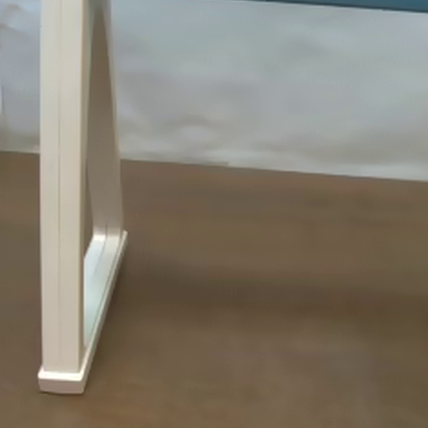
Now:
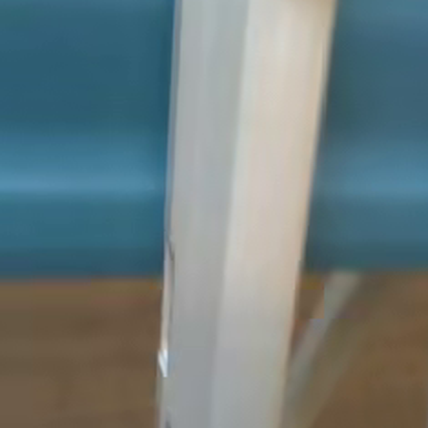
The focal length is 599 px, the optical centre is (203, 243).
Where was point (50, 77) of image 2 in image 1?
out of view
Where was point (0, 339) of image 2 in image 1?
[254, 198]
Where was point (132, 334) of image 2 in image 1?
[348, 204]
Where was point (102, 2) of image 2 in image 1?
out of view
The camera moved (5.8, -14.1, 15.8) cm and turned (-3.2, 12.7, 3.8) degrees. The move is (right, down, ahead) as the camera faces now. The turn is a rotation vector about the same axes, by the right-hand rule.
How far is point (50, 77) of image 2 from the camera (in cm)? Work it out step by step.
Same point in image 1: out of view, so can't triangulate
Depth ~ 13.3 cm
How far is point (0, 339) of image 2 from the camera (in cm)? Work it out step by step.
Same point in image 1: (254, 198)
Lens distortion: small
Corrected for the turn = (254, 198) rotated by (3.2, -12.7, -3.8) degrees = (116, 165)
Shift in y = 165 - 339 = -174 px
Pixels from centre = 165 - 243 = -78 px
Depth = (focal length * move down - pixels from centre * move ahead) / shift = (599 * (-14.1) - (-78) * 15.8) / (-174) = (-8445.9 - (-1232.4)) / (-174) = -7213.5 / (-174) = 41.5 cm
